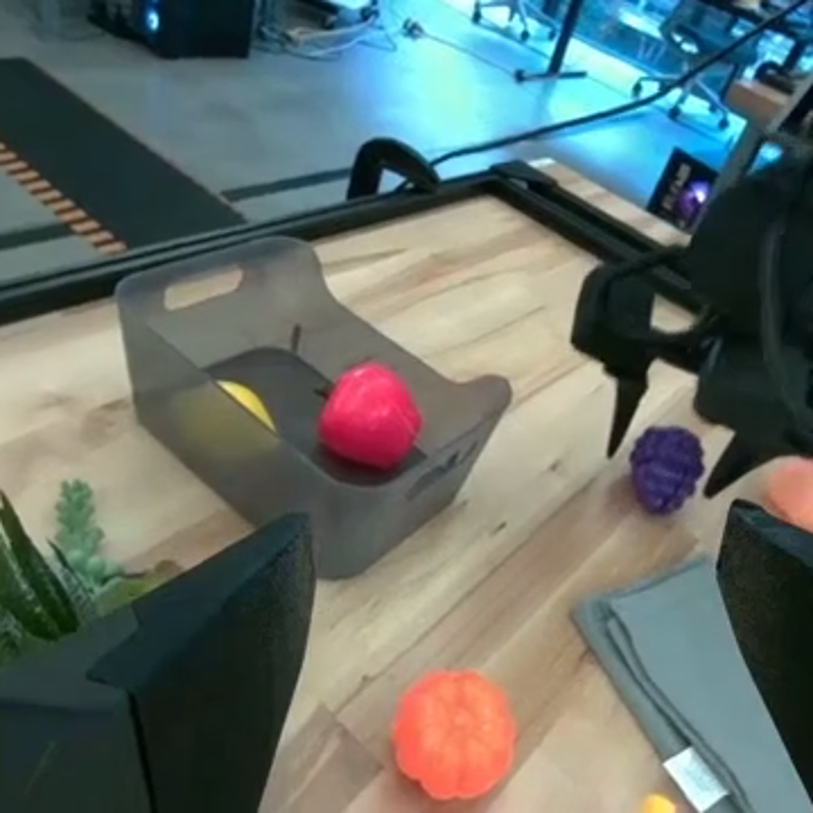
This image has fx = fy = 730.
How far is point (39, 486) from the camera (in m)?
0.378
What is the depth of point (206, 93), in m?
3.287
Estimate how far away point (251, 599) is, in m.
0.082
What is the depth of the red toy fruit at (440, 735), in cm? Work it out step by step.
True span ≈ 5.1 cm
Edge pixels: (394, 735), (516, 735)
Span in the image = 516 − 394 = 122 px
Depth = focal length × true span ÷ span in the image = 730 × 5.1 ÷ 122 = 30.5 cm
